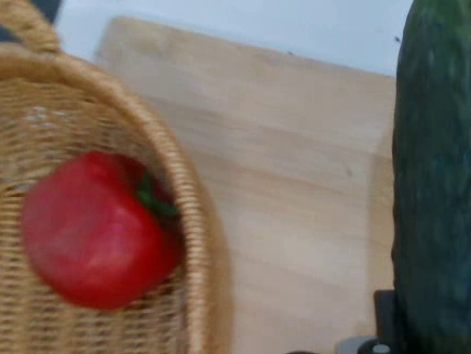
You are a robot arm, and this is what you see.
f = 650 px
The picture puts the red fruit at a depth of 29.6 cm.
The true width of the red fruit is 6.8 cm.
